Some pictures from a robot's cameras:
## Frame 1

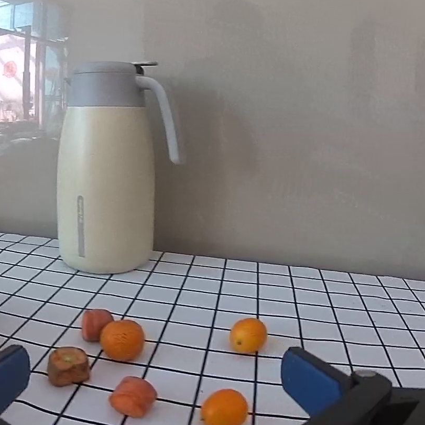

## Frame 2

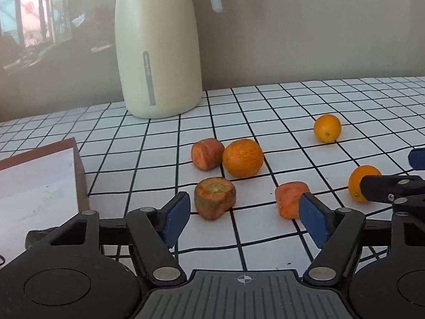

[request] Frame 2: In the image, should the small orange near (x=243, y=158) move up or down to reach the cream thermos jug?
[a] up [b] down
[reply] [a]
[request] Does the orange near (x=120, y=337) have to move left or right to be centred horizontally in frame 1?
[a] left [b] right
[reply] [b]
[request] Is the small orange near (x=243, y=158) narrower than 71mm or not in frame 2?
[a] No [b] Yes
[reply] [b]
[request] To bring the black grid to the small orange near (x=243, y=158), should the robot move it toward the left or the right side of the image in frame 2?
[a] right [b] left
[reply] [a]
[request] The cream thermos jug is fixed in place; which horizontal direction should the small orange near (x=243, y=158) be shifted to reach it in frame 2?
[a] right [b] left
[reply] [b]
